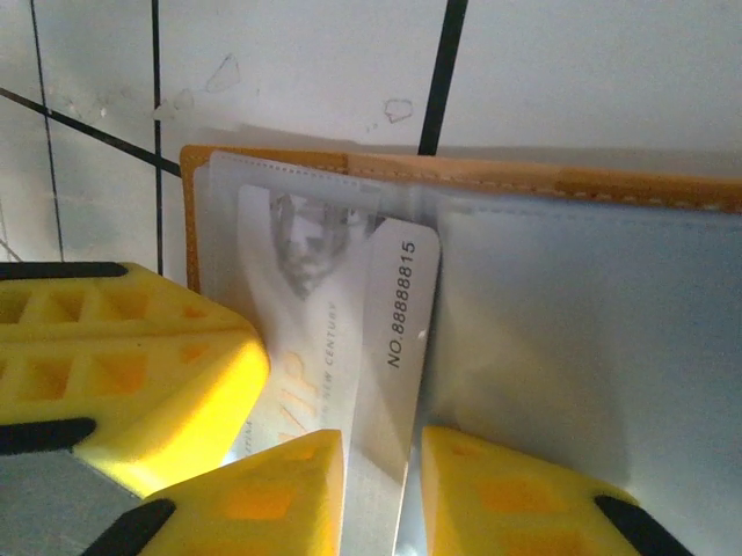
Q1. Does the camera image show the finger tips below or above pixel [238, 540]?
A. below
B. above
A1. B

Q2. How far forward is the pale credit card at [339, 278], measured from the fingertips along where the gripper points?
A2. 1.6cm

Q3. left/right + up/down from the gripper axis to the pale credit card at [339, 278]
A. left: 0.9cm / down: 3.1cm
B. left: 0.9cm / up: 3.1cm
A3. B

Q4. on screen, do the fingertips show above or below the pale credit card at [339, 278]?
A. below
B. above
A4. A

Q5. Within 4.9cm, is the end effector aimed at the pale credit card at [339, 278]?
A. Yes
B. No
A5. A

